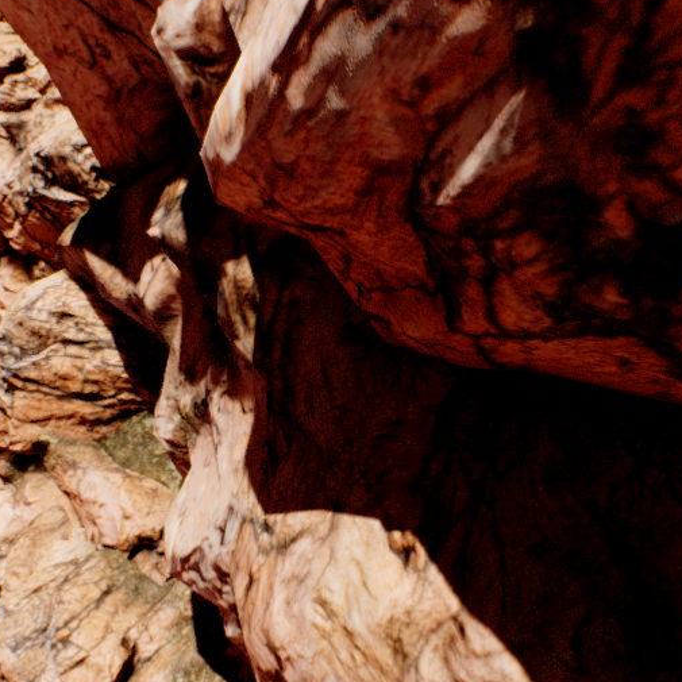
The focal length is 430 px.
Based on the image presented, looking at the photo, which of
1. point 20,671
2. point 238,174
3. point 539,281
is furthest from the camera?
point 20,671

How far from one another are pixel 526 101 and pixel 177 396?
18.8 m

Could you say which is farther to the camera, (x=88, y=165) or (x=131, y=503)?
(x=88, y=165)

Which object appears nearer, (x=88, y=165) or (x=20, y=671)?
(x=20, y=671)

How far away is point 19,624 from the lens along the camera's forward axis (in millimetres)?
19959

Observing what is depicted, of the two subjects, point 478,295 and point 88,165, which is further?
point 88,165

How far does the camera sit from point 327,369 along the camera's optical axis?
1149 cm

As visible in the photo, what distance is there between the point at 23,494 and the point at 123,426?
7.72 meters

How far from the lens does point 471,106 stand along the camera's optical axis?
493 centimetres

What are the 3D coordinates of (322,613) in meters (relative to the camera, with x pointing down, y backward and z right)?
(5.76, -8.72, -0.40)

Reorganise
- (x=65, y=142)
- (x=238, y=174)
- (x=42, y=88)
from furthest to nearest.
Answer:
(x=42, y=88)
(x=65, y=142)
(x=238, y=174)

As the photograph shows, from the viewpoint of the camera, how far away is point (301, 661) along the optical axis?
9103mm

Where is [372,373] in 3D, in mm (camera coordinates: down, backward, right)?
(827, -10534, 746)

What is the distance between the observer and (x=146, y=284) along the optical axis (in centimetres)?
2011

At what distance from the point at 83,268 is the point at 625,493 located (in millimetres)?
30813

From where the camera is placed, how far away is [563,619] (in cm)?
655

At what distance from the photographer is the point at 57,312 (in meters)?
27.2

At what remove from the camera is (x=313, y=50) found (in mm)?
5415

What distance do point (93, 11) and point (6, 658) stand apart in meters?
29.4

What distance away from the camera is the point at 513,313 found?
19.8 ft

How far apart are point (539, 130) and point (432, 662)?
798cm

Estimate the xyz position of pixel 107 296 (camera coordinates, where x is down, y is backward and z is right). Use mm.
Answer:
(-2397, -23973, -13020)

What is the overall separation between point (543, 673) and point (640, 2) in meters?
8.24
